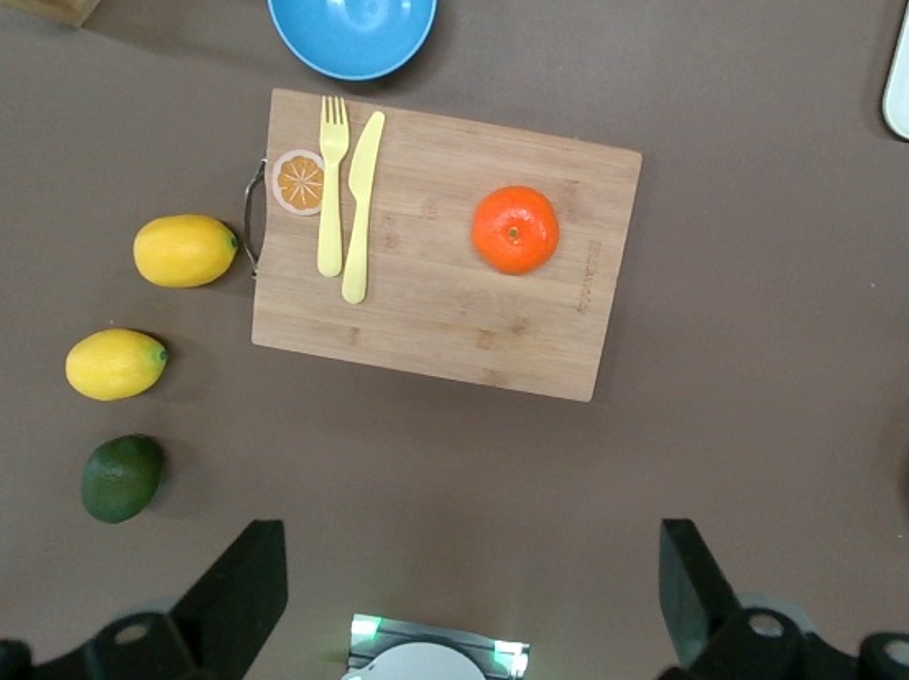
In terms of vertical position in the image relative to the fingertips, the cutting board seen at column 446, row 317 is further up.
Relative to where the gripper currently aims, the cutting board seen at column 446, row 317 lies 0.054 meters to the left and 0.001 meters up.
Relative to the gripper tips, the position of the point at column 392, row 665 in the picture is lower.
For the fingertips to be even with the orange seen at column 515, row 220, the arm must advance 0.366 meters.
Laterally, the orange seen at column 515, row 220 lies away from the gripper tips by 0.010 meters to the right.
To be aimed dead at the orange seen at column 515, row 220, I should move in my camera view up.
